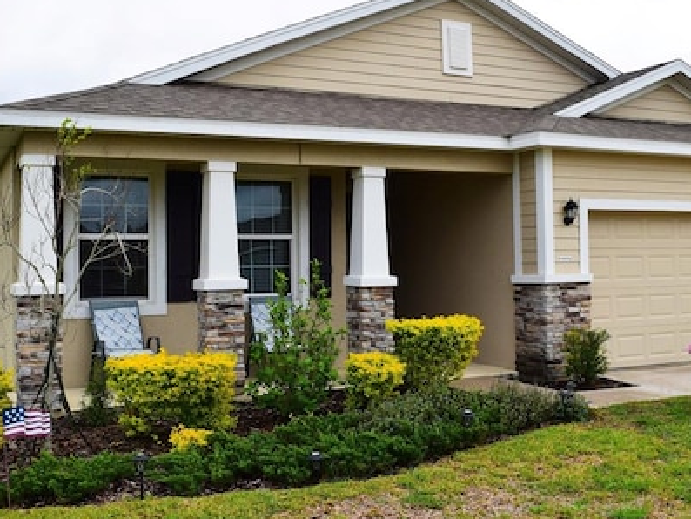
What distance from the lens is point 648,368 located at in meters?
10.7

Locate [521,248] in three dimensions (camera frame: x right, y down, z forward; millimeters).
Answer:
(2292, -149, 10475)

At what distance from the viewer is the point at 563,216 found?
10097 millimetres

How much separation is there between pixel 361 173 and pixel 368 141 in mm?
452

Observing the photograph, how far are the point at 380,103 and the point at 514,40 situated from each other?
2870 mm

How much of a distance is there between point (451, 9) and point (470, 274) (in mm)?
4170

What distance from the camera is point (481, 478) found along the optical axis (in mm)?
5821

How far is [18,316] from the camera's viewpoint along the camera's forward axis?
27.4 feet

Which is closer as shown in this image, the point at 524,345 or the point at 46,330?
the point at 46,330

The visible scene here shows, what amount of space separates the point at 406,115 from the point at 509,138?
1.42 metres

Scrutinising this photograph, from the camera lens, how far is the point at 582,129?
1026cm

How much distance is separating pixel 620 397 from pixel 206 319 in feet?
14.9

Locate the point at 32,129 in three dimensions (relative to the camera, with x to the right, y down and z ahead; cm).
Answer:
(-319, -133, 843)

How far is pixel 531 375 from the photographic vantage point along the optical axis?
10173 millimetres

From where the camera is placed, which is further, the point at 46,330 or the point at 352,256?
the point at 352,256

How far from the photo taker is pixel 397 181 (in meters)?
13.9

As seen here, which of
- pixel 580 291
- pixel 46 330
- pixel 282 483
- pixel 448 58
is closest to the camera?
pixel 282 483

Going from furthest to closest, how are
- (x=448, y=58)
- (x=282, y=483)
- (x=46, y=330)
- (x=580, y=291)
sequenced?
(x=448, y=58) → (x=580, y=291) → (x=46, y=330) → (x=282, y=483)

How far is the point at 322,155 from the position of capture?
9815mm

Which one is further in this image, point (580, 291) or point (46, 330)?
point (580, 291)

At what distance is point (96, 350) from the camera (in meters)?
9.44

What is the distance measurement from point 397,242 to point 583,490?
28.5ft

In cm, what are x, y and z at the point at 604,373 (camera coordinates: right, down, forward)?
(319, 140, 989)
